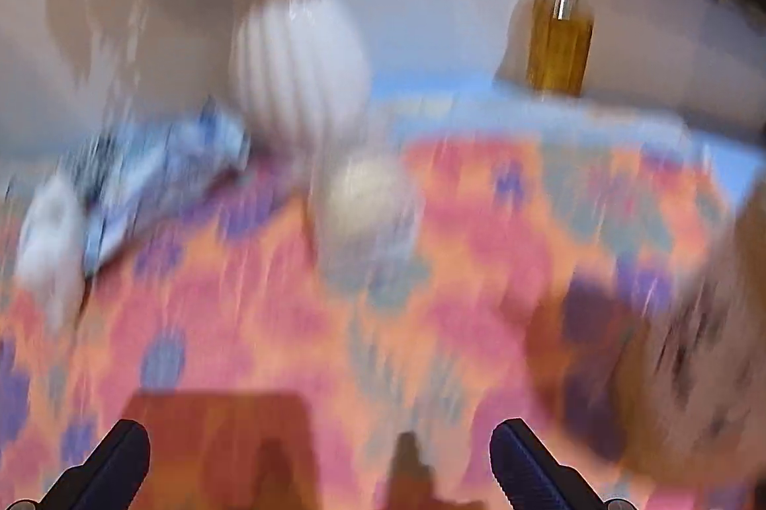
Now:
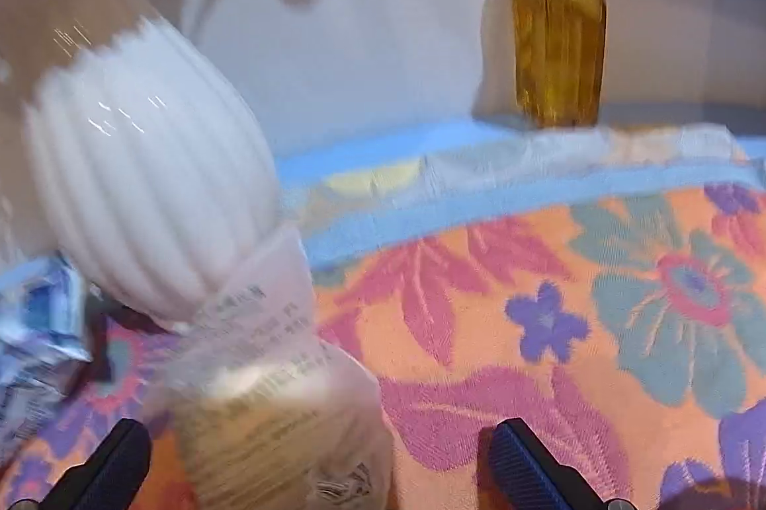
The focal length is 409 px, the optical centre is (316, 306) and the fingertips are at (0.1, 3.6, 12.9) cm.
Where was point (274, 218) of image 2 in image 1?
[368, 108]
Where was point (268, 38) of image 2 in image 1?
[370, 3]
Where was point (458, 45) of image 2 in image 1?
[492, 32]
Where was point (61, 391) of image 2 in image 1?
[202, 193]
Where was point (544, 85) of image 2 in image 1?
[544, 68]
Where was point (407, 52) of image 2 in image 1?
[458, 30]
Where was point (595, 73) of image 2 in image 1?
[580, 68]
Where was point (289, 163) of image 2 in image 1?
[374, 82]
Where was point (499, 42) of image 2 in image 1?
[519, 35]
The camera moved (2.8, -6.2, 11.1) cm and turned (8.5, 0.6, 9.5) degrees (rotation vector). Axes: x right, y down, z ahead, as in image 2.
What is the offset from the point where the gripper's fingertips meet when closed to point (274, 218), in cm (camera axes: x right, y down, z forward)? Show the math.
Match in image 1: (368, 108)
Lens distortion: noticeable, but triangulation still works here
Corrected for the turn = (368, 108) rotated by (-8.5, -0.6, -9.5) degrees = (334, 173)
Parallax in x = 334 − 274 = 60 px
Pixels from centre = 334 − 316 = 18 px
Depth = (focal length × move right − pixels from centre × move ahead) / parallax = (409 × 2.8 − 18 × 11.1) / 60 = (1145.2 − 199.8) / 60 = 945.4 / 60 = 15.8 cm
Right of the camera = (x − centre x) × depth / focal length = (274 − 316) × 15.8 / 409 = -1.6 cm
Down from the camera = (y − centre y) × depth / focal length = (218 − 306) × 15.8 / 409 = -3.4 cm
Offset = (right, down, depth) − fingertips = (-1.6, -3.4, 15.8) − (0.1, 3.6, 12.9) = (-1.7, -7.0, 2.9) cm
Between the fingers? no
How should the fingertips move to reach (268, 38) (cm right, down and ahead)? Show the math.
Match in image 1: (370, 3)
Lens distortion: too large to triangulate
Depth ≈ 18.3 cm
Right of the camera ≈ -2.6 cm
Down from the camera ≈ -14.3 cm
Offset = (right, down, depth) − fingertips = (-2.6, -14.3, 18.3) − (0.1, 3.6, 12.9) = (-2.7, -17.9, 5.4) cm
Between the fingers? no
